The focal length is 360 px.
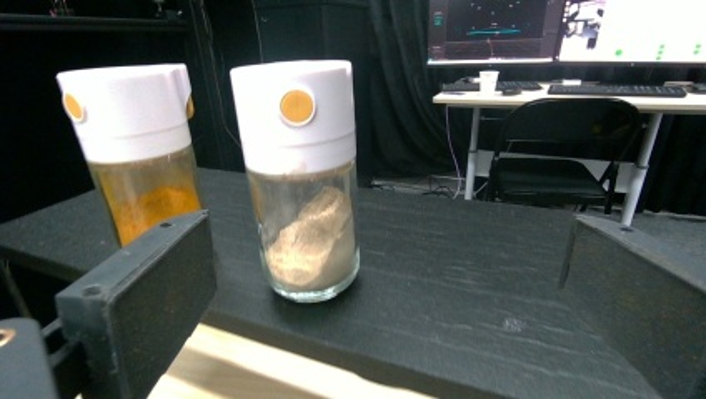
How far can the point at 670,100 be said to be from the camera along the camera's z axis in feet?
4.130

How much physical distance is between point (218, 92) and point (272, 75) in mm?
1533

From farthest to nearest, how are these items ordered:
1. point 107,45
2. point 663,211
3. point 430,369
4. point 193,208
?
point 663,211 → point 107,45 → point 193,208 → point 430,369

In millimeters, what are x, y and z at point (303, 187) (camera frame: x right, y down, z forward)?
(-24, -6, 182)

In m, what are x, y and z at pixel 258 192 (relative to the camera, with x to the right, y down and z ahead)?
(-0.049, -0.004, 0.190)

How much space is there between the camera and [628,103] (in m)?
1.211

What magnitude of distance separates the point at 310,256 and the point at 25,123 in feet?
4.236

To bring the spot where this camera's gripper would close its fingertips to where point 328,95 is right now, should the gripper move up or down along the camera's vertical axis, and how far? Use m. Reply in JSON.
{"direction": "up", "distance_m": 0.056}

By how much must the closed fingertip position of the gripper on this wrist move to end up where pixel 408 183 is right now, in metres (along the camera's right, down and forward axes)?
(0.354, -0.112, 2.247)

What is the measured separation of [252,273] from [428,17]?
181.3cm

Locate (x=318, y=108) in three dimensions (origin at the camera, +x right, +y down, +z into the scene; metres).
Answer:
(-0.016, -0.042, 0.169)

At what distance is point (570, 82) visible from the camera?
165.0cm

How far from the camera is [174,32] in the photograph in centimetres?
145.8

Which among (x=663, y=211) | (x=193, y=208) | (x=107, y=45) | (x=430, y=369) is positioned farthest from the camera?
(x=663, y=211)

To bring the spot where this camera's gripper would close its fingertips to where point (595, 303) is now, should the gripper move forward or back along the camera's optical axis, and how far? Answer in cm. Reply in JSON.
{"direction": "back", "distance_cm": 3.2}

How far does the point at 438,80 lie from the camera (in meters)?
2.025

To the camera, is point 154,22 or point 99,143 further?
point 154,22

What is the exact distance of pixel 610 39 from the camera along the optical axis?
1502 millimetres

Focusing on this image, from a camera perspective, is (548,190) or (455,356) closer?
(455,356)

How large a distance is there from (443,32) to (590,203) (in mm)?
1023

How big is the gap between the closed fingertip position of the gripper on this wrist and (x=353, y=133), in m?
0.090

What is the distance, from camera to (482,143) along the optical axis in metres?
1.946

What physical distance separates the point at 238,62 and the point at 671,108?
1.698m

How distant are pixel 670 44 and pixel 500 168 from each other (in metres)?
0.777

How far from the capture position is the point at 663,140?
184.1 centimetres

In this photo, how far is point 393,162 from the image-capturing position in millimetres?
2310
